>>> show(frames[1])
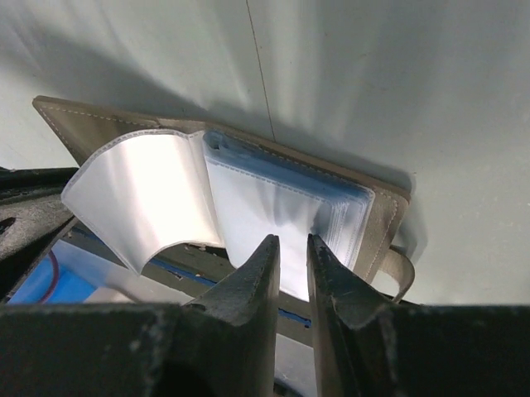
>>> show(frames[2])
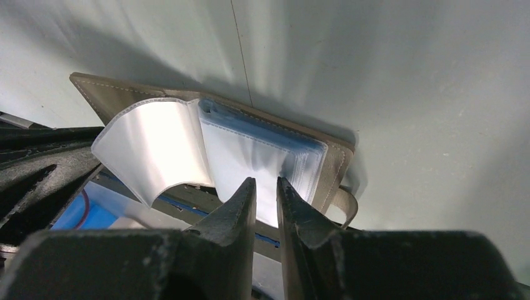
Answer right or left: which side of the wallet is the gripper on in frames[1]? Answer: right
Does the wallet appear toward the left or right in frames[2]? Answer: left
